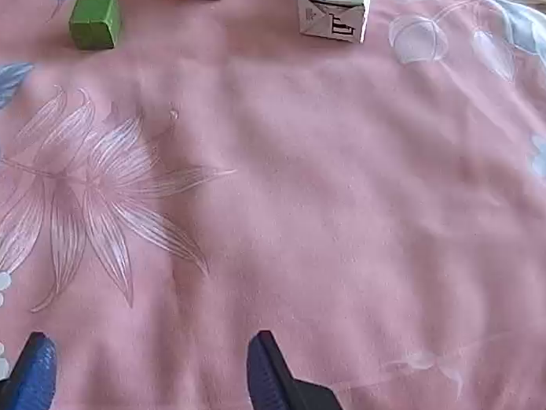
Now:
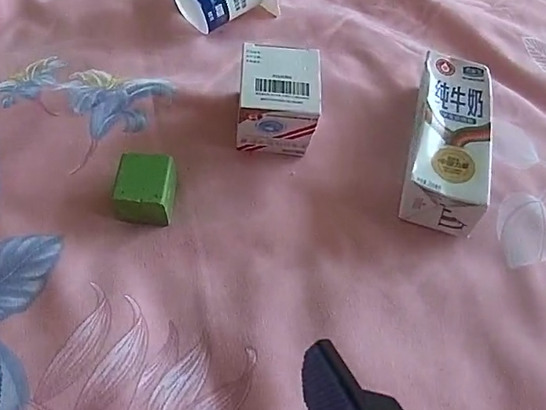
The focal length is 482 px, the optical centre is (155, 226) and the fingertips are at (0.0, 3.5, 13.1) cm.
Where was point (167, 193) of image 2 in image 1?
[110, 20]
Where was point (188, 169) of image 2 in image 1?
[131, 11]
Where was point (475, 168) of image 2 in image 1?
out of view
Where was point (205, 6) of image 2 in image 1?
out of view
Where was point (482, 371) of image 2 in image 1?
[381, 129]
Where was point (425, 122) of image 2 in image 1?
out of view
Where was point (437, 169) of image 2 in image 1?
out of view
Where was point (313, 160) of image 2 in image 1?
[230, 2]
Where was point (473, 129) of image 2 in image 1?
out of view
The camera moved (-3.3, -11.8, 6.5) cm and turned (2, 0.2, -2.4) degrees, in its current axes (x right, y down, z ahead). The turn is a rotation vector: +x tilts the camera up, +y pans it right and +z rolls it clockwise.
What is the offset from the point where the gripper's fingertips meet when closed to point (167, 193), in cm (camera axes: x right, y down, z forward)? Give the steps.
In image 1: (110, 20)
Lens distortion: too large to triangulate
Depth ≈ 25.1 cm
Right of the camera = (x - centre x) · depth / focal length = (167 - 155) · 25.1 / 482 = 0.6 cm
Down from the camera = (y - centre y) · depth / focal length = (193 - 226) · 25.1 / 482 = -1.7 cm
Offset = (right, down, depth) - fingertips = (0.6, -1.7, 25.1) - (0.0, 3.5, 13.1) = (0.6, -5.2, 12.0) cm
Between the fingers? no
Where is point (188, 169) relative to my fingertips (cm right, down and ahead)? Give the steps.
In image 1: (131, 11)
Lens distortion: too large to triangulate
Depth ≈ 28.2 cm
Right of the camera = (x - centre x) · depth / focal length = (188 - 155) · 28.2 / 482 = 1.9 cm
Down from the camera = (y - centre y) · depth / focal length = (169 - 226) · 28.2 / 482 = -3.3 cm
Offset = (right, down, depth) - fingertips = (1.9, -3.3, 28.2) - (0.0, 3.5, 13.1) = (1.9, -6.8, 15.1) cm
Between the fingers? no
